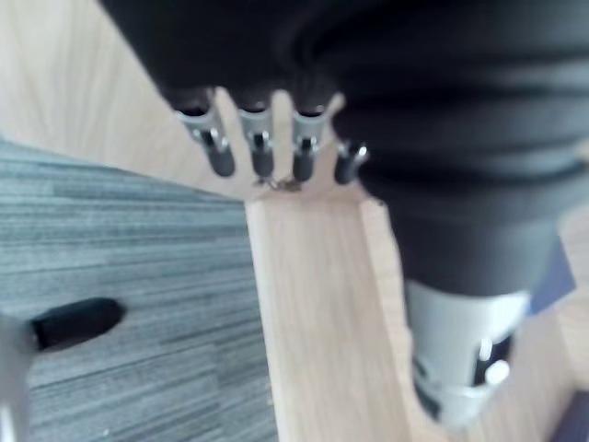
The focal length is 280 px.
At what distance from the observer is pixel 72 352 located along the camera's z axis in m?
0.45

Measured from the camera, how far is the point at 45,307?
0.45 m

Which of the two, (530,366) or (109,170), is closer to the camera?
(530,366)

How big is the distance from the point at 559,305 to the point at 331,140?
488 mm

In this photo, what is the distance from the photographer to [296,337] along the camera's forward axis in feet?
2.05

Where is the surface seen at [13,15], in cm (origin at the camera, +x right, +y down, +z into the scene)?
(-24.3, -17.7, 22.4)

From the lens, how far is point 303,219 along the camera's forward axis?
0.70 metres

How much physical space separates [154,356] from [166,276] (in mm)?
147

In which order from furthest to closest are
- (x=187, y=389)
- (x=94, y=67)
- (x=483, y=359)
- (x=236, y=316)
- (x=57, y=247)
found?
1. (x=236, y=316)
2. (x=187, y=389)
3. (x=57, y=247)
4. (x=94, y=67)
5. (x=483, y=359)

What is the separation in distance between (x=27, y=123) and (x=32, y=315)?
0.954 feet

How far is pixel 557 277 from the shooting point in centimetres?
43.2

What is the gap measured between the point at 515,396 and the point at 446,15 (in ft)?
1.57

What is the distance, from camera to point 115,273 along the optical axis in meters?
0.51

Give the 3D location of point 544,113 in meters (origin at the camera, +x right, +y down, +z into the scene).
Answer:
(0.032, -0.015, 0.037)

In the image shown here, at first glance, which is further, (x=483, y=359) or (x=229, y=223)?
(x=229, y=223)

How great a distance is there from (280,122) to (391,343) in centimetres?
66.6

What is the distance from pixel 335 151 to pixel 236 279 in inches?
14.44

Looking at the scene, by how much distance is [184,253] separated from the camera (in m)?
0.59

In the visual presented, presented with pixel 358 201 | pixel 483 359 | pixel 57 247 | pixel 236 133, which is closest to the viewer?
pixel 483 359

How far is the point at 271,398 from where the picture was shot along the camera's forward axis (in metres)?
0.62

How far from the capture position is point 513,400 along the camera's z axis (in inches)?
13.80

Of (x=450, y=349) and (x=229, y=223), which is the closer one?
(x=450, y=349)

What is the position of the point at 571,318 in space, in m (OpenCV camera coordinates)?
(0.458, 0.155, 0.471)
